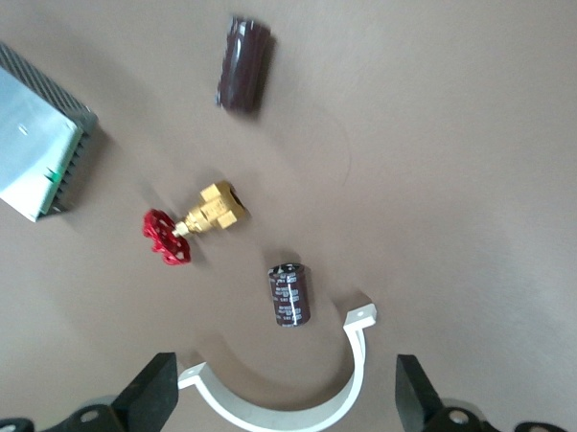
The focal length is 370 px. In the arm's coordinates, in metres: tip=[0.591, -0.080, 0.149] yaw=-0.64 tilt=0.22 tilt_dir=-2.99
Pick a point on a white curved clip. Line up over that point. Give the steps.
White curved clip: at (278, 423)
Going straight down, the gripper lands at: (326, 262)
Offset right in the picture: about -0.046 m
Offset up in the picture: about -0.159 m
Picture right, in the arm's axes = (cos(yaw), sin(yaw)) = (cos(-0.64), sin(-0.64)) = (0.802, -0.597)
Picture up, in the arm's axes = (-sin(yaw), cos(yaw)) = (0.597, 0.802)
Move = offset right * picture right + offset up * picture up = -0.046 * (0.802, -0.597) + (-0.159) * (0.597, 0.802) = (-0.132, -0.100) m
Target = tip + move = (0.591, -0.080) + (-0.132, -0.100) = (0.459, -0.180) m
Distance to move = sqrt((-0.132)^2 + (-0.100)^2) = 0.166 m
Lined up before the move (within 0.02 m)? 0.166 >= 0.02, so no
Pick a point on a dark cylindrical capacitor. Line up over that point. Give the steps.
Dark cylindrical capacitor: at (288, 278)
Going straight down, the gripper lands at: (326, 262)
Offset right in the picture: about -0.027 m
Offset up in the picture: about -0.007 m
Picture right, in the arm's axes = (cos(yaw), sin(yaw)) = (cos(-0.64), sin(-0.64)) = (0.802, -0.597)
Picture up, in the arm's axes = (-sin(yaw), cos(yaw)) = (0.597, 0.802)
Move = offset right * picture right + offset up * picture up = -0.027 * (0.802, -0.597) + (-0.007) * (0.597, 0.802) = (-0.026, 0.011) m
Target = tip + move = (0.591, -0.080) + (-0.026, 0.011) = (0.565, -0.069) m
Distance to move = sqrt((-0.026)^2 + 0.011^2) = 0.028 m
Lined up before the move (within 0.02 m)? 0.028 >= 0.02, so no
